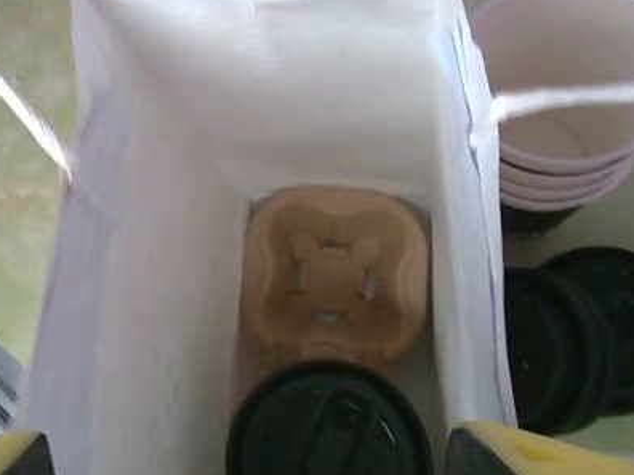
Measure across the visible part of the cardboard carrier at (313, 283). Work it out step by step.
Physical size: about 10.8 cm
Edges: (242, 283), (429, 283)
Size in the image = 429 - 242 = 187 px
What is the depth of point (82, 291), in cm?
19.2
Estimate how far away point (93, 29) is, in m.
0.196
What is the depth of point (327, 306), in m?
0.401
